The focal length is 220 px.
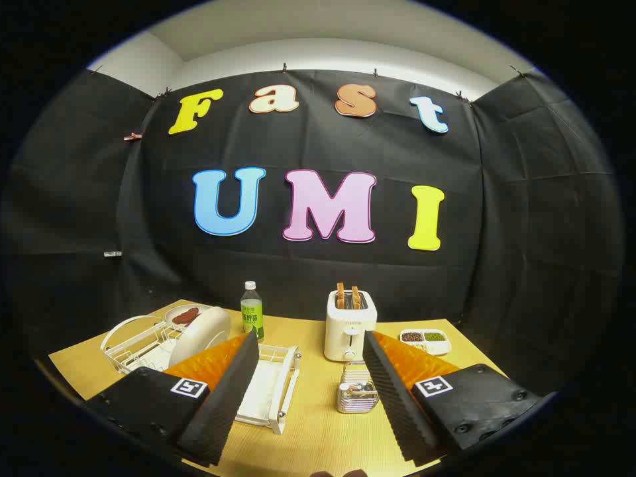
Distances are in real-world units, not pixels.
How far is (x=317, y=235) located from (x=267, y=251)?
0.203 metres

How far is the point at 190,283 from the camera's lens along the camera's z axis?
2.770 feet

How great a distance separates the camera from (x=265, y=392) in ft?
1.077

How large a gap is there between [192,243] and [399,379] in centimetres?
94.1

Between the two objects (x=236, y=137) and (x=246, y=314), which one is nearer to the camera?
(x=246, y=314)

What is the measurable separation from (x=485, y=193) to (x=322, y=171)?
0.808 m

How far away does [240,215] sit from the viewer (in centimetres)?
81.1

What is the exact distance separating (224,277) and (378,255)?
632mm

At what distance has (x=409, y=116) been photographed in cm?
80.6

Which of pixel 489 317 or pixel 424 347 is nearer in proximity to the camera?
pixel 424 347

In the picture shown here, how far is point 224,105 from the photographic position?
2.630ft

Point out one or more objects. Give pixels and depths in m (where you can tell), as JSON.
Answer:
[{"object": "round white plate", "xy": [202, 334]}, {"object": "white wire dish rack", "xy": [140, 344]}, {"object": "light wooden table", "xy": [309, 424]}, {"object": "small silver wire-mesh basket", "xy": [357, 395]}, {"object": "white cap", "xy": [250, 285], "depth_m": 0.556}]

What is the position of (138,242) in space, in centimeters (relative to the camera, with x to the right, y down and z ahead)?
(-88.9, 1.2, 80.1)

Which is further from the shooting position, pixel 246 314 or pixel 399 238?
pixel 399 238

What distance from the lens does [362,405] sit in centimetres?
26.6

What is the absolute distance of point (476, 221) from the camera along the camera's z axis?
2.710 ft

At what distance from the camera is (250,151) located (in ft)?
2.652

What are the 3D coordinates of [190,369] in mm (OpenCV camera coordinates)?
(-67, 78, 78)
